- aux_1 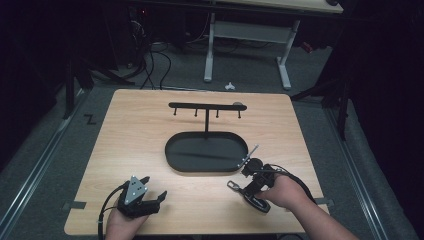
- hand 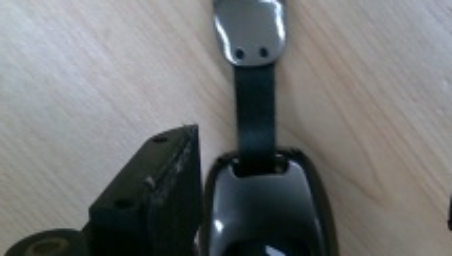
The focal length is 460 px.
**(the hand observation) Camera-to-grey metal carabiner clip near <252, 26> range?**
I'd say 5 in.

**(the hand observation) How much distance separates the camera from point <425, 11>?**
Approximately 5 in.

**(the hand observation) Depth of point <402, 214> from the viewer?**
5 in from the camera.

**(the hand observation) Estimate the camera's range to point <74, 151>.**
6 in from the camera.

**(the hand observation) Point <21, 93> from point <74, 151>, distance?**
Looks like 1 in.

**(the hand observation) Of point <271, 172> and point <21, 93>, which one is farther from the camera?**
Point <21, 93>.

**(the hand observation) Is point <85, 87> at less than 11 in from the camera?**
Yep

